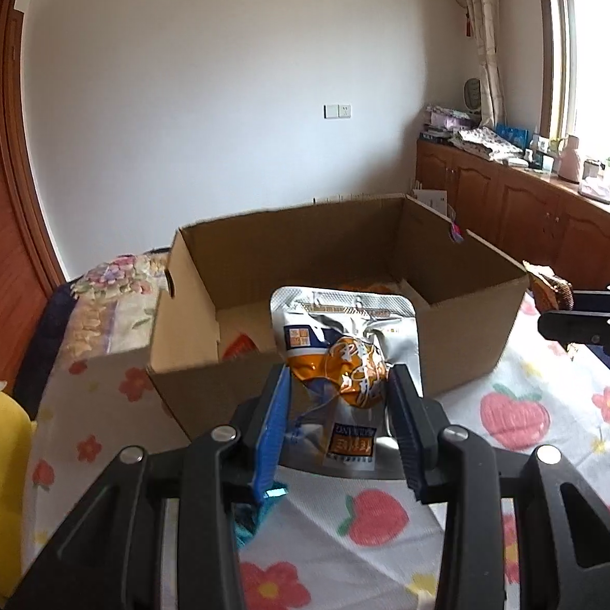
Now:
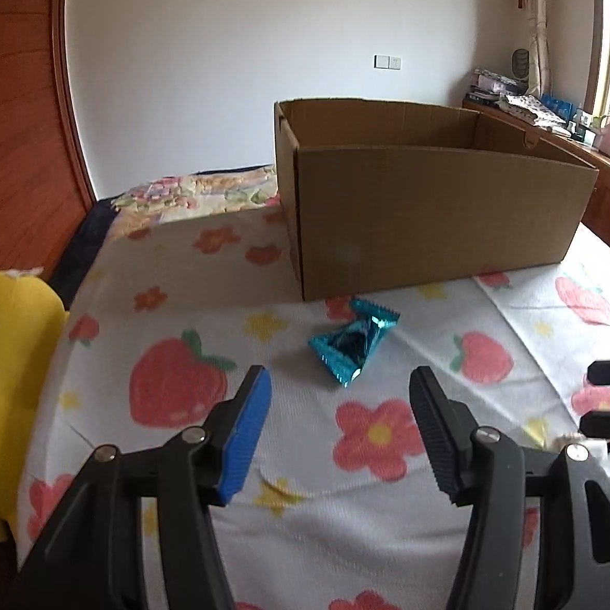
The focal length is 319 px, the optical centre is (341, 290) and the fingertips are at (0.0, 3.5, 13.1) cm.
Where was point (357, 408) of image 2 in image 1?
[250, 568]
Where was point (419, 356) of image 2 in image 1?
[308, 522]
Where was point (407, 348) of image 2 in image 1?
[298, 514]
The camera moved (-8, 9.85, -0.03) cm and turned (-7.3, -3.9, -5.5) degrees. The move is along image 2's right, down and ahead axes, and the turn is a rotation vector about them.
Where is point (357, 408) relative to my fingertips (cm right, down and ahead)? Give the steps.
Match in image 1: (250, 568)
Lens distortion: too large to triangulate
Estimated depth ≈ 18.2 cm
Right of the camera ≈ 1.0 cm
Down from the camera ≈ 7.1 cm
Offset = (right, down, depth) - fingertips = (1.0, 7.1, 18.2) - (0.0, 3.5, 13.1) = (1.0, 3.6, 5.1) cm
If I closed now, would that point be between the fingertips? no
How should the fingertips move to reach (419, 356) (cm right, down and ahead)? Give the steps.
Match in image 1: (308, 522)
Lens distortion: too large to triangulate
Estimated depth ≈ 21.3 cm
Right of the camera ≈ 5.5 cm
Down from the camera ≈ 4.6 cm
Offset = (right, down, depth) - fingertips = (5.5, 4.6, 21.3) - (0.0, 3.5, 13.1) = (5.5, 1.1, 8.2) cm
If I closed now, would that point be between the fingertips? no
